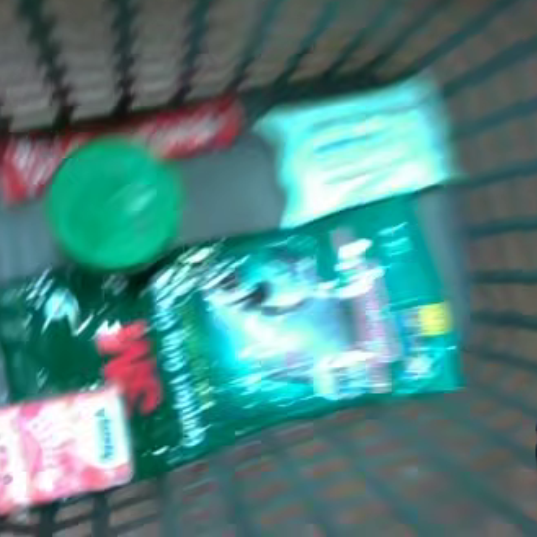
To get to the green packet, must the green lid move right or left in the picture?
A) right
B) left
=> A
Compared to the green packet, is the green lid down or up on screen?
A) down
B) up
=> B
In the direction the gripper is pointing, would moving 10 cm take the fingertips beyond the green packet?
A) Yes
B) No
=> B
